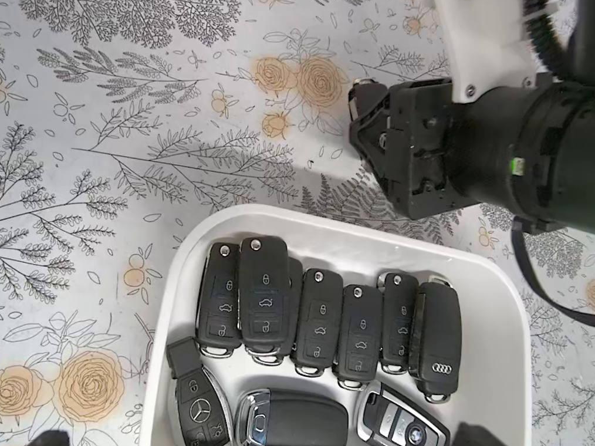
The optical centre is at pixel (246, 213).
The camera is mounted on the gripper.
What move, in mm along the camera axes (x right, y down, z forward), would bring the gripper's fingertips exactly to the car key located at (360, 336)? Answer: [76, 28, 189]
